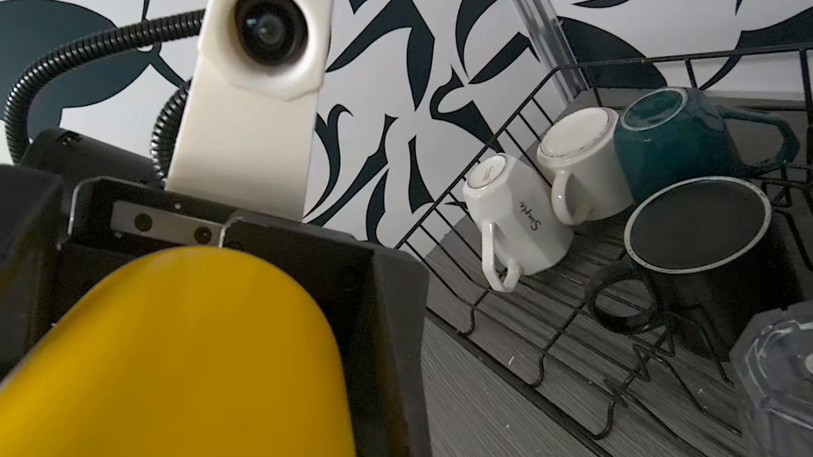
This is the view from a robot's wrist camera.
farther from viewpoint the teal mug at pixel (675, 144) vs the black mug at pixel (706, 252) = teal mug
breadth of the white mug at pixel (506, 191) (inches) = 3.0
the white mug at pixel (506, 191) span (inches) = 4.8
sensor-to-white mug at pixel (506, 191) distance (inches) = 17.3
